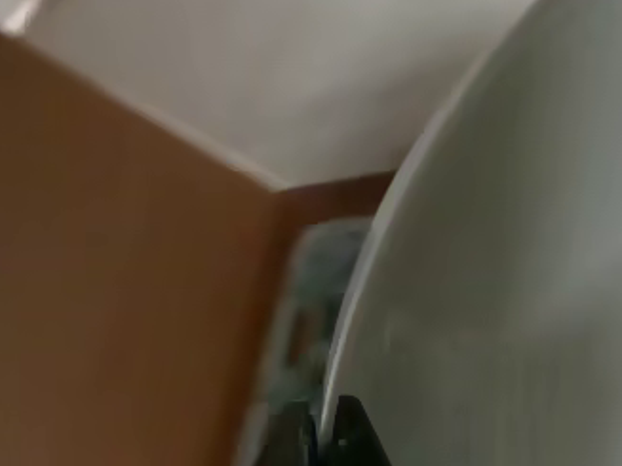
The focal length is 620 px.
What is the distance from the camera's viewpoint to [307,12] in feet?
1.57

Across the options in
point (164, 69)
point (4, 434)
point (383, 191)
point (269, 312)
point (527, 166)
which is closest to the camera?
point (527, 166)

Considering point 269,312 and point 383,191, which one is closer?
point 383,191

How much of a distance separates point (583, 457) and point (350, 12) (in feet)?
1.29

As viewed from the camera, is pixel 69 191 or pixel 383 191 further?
pixel 383 191

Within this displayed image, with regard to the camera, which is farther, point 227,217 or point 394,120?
point 227,217

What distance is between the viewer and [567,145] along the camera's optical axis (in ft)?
0.40

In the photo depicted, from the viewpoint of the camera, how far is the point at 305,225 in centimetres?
77.9

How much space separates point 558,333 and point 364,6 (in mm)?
373

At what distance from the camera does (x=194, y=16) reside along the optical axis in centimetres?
52.3

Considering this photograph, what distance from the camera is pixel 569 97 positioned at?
120 mm

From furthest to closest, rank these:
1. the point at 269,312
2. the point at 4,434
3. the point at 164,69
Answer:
the point at 269,312, the point at 164,69, the point at 4,434

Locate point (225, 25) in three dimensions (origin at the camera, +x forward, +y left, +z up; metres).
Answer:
(0.524, 0.073, 0.178)

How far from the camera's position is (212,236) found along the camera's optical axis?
0.72 metres

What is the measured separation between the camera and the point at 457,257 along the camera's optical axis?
0.12 metres

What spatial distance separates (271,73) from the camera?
22.70 inches

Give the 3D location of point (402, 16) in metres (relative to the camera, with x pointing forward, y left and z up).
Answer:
(0.452, -0.068, 0.161)

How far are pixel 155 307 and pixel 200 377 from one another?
9.4 centimetres

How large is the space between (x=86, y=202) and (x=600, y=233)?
581 mm

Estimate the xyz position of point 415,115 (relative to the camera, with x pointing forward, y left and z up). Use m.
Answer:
(0.574, -0.098, 0.111)

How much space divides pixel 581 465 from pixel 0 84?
2.009 ft

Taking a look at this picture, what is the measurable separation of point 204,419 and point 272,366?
0.13 m

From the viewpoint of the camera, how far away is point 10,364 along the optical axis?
57.6 centimetres
